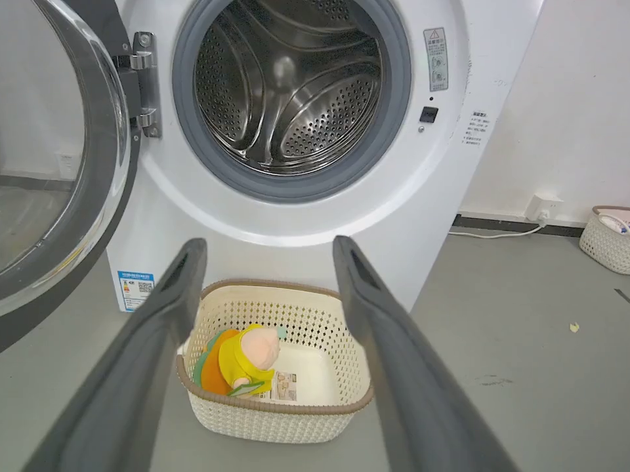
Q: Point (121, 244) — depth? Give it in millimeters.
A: about 537 mm
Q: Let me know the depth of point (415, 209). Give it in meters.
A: about 0.555 m
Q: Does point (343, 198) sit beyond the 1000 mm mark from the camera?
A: nope
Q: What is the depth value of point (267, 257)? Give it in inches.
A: about 22.9 in
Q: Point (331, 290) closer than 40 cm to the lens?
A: nope
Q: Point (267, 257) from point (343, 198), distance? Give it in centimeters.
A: about 17.3 cm
